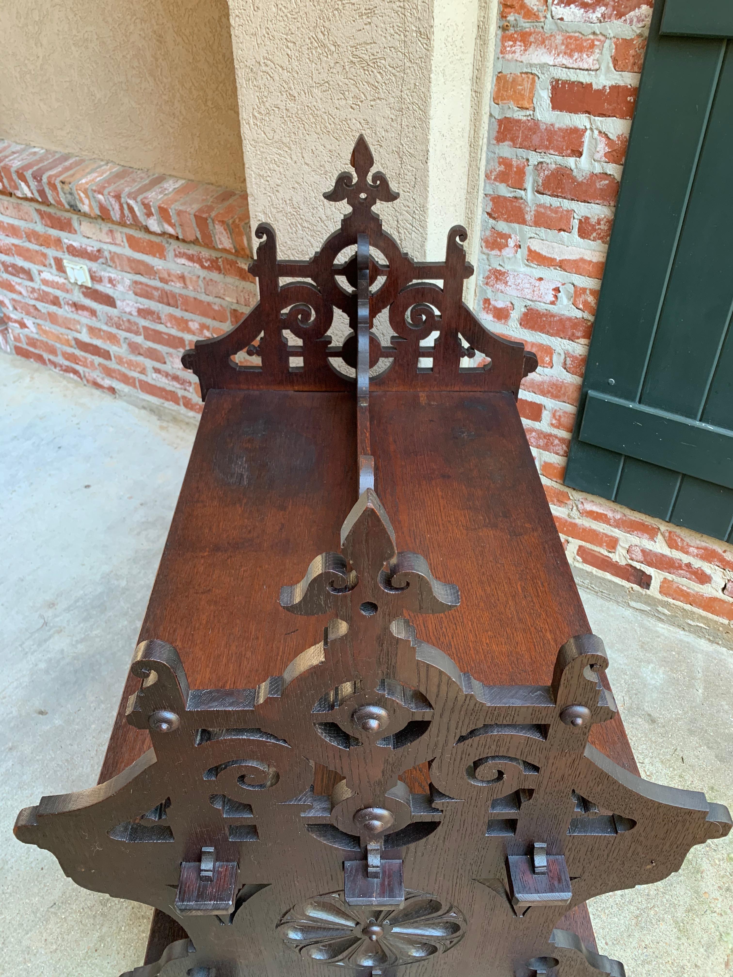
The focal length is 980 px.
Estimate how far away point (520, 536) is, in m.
1.590
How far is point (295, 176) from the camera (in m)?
1.993
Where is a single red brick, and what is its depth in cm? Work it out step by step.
Pixel: (552, 49)
Opposite edges: (501, 44), (600, 53)
Size in pixels = √((600 − 501)² + (53 − 44)²) = 99 px
Real size ≈ 18.5 cm
Depth = focal length × real size / size in pixels = 980 × 18.5 / 99 = 183.1 cm
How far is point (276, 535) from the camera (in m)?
1.587
